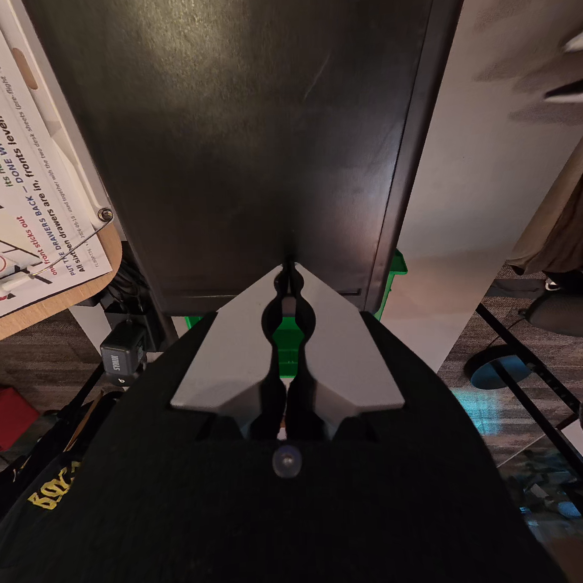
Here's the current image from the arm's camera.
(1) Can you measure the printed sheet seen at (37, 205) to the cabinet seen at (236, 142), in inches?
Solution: around 7.2 inches
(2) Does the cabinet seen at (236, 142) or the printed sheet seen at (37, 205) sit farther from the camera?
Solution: the printed sheet
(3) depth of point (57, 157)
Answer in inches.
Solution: around 7.3 inches
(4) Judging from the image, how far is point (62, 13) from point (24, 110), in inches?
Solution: around 5.0 inches
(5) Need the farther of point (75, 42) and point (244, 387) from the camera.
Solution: point (75, 42)
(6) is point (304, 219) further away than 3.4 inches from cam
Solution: yep
